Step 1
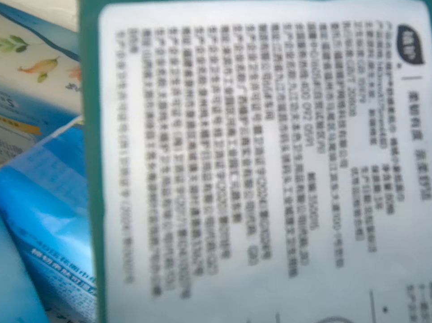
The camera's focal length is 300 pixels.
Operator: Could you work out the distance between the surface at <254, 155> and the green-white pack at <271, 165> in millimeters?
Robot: 4mm
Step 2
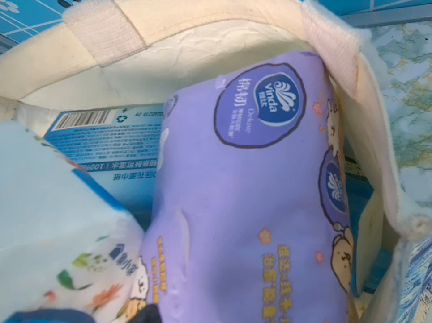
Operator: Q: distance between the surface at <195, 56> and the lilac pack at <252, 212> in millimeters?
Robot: 124mm
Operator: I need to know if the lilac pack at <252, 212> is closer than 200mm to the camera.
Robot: Yes
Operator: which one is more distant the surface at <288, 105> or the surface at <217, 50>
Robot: The surface at <217, 50>
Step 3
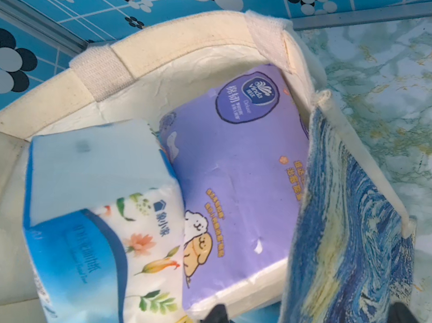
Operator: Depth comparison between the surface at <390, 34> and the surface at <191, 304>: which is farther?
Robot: The surface at <390, 34>
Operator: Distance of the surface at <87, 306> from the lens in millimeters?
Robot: 176mm
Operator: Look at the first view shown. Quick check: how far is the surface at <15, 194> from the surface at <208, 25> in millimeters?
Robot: 133mm
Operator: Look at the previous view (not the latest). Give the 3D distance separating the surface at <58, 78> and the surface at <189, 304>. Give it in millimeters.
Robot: 191mm
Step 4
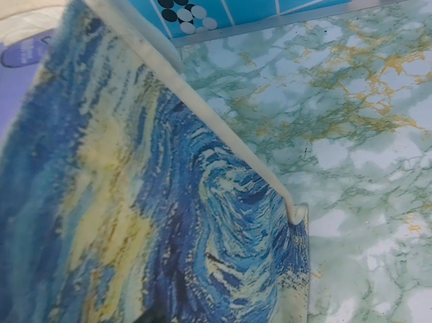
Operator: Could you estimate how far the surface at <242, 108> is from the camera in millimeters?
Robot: 439mm
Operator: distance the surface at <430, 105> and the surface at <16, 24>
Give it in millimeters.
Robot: 406mm
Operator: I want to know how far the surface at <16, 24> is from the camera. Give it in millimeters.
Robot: 240mm
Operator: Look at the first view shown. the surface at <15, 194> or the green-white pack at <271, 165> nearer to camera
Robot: The green-white pack at <271, 165>
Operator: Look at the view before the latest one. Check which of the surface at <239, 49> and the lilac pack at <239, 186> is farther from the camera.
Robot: The surface at <239, 49>
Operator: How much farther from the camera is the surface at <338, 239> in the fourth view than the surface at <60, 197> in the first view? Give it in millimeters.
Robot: 163mm
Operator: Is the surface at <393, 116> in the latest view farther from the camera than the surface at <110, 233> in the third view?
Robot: Yes
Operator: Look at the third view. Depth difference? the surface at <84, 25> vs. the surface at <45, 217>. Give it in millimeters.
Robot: 604mm
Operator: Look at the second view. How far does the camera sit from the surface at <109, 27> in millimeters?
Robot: 213mm
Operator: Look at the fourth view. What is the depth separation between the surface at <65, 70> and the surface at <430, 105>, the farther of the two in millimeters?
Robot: 197mm
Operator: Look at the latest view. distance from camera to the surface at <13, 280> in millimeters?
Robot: 114mm
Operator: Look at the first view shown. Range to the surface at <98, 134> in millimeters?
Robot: 67mm
